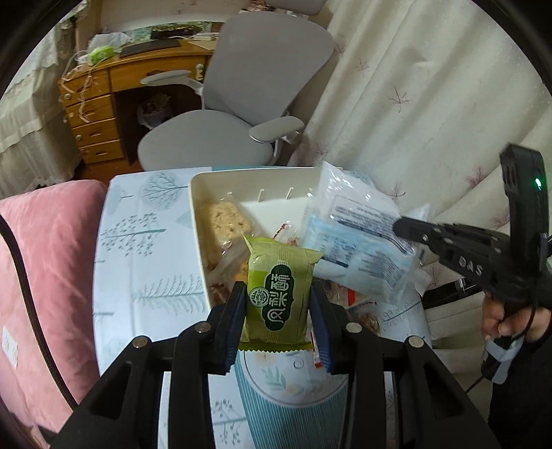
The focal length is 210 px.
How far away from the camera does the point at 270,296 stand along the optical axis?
0.107 m

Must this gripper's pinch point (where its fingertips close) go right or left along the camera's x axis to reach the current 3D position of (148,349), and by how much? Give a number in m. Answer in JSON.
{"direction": "left", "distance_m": 0.047}

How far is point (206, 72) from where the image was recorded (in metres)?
0.666

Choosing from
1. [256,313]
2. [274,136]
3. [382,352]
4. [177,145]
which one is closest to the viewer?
[382,352]

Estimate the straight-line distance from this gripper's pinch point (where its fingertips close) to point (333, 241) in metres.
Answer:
0.104

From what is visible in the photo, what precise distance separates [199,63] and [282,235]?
0.907 meters

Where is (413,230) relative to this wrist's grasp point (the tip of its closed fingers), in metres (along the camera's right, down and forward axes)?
(0.128, -0.038, 0.037)

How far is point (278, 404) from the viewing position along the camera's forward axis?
0.247 metres

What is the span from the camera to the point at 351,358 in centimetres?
6.4

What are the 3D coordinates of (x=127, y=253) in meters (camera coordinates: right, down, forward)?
(-0.247, 0.032, 0.294)

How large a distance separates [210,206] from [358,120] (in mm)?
410

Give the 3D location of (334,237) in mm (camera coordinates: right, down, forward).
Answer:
(60, 3, 210)

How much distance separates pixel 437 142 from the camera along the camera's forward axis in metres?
0.332

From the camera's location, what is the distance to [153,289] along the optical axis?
0.282 meters

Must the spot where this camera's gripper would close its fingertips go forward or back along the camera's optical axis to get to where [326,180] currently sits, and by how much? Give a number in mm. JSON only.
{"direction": "forward", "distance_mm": 68}

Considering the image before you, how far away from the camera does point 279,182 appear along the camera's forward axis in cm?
37.7

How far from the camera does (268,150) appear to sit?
2.580 feet

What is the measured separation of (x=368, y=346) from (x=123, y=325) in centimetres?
33.2

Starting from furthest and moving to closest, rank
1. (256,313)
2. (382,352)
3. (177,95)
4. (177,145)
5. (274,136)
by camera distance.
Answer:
(177,95) → (177,145) → (274,136) → (256,313) → (382,352)

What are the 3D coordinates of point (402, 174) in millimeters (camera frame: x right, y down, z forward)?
(320, -150, 452)

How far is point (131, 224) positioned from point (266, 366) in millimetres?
327

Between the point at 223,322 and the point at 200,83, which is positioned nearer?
the point at 223,322

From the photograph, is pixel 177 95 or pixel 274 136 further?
pixel 177 95

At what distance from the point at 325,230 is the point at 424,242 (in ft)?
0.326

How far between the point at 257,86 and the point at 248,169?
1.762 ft

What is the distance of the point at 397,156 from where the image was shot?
455 mm

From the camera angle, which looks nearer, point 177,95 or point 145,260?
point 145,260
